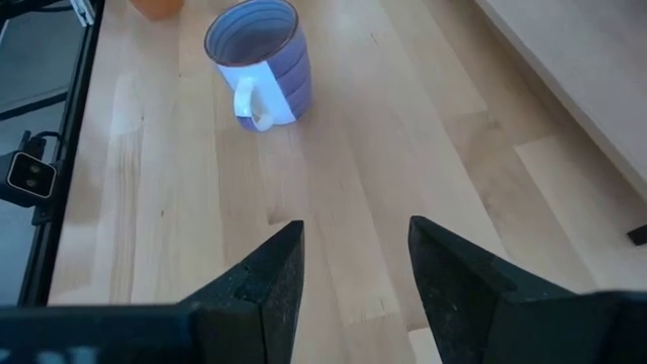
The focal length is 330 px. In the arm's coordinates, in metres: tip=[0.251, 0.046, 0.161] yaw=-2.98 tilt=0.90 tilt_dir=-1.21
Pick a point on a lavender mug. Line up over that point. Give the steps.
Lavender mug: pixel (255, 39)
Where the gripper would land: (388, 313)
Gap right in the image ≈ -0.097 m
Gap up in the image ≈ 0.233 m
Image right, in the arm's axes = (cos(yaw), sin(yaw)) = (cos(-2.98), sin(-2.98)) = (-0.987, -0.161)
Image up, in the arm's axes = (-sin(yaw), cos(yaw)) = (0.161, -0.987)
Move = gap right * image right + gap up * image up = -0.097 * (-0.987, -0.161) + 0.233 * (0.161, -0.987) = (0.133, -0.214) m
Target = tip + move = (0.251, 0.046) + (0.133, -0.214) = (0.384, -0.168) m
Distance to move = sqrt(0.133^2 + (-0.214)^2) = 0.252 m
Lined up to begin with (within 0.02 m)? 0.252 >= 0.02, so no
